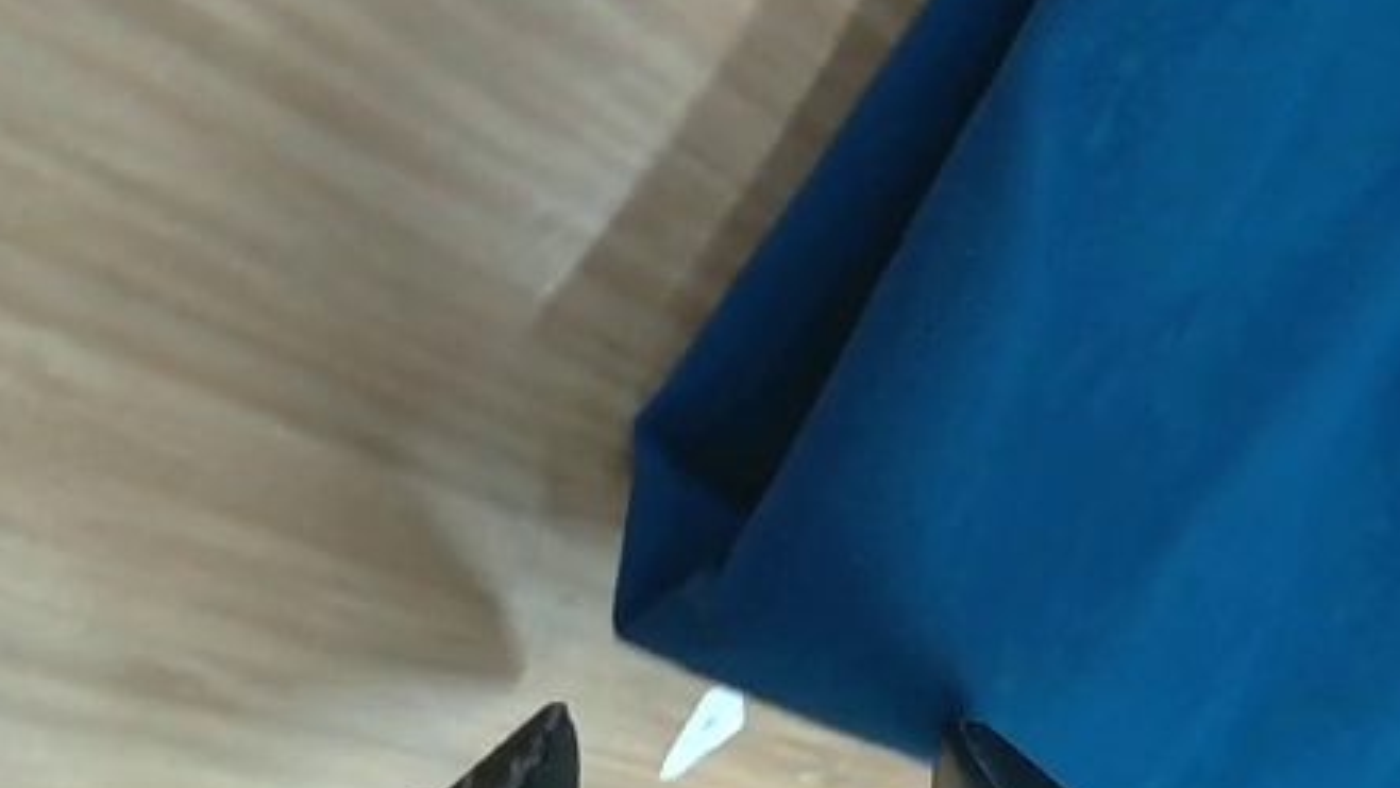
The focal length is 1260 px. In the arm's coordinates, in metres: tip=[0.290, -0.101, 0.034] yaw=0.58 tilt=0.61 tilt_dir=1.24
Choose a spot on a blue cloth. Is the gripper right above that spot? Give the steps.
Blue cloth: pixel (1229, 362)
Spot straight below the gripper: (719, 690)
Offset right in the image ~ 0.079 m
Offset up in the image ~ 0.031 m
Image right, in the arm's axes = (cos(yaw), sin(yaw)) = (cos(0.58), sin(0.58)) = (0.836, 0.548)
Image up, in the arm's axes = (-sin(yaw), cos(yaw)) = (-0.548, 0.836)
Move = offset right * image right + offset up * image up = 0.079 * (0.836, 0.548) + 0.031 * (-0.548, 0.836) = (0.049, 0.069) m
New position = tip + move = (0.290, -0.101) + (0.049, 0.069) = (0.339, -0.032) m
Distance to move = sqrt(0.049**2 + 0.069**2) = 0.085 m
Lined up (within 0.02 m)? 0.085 >= 0.02, so no
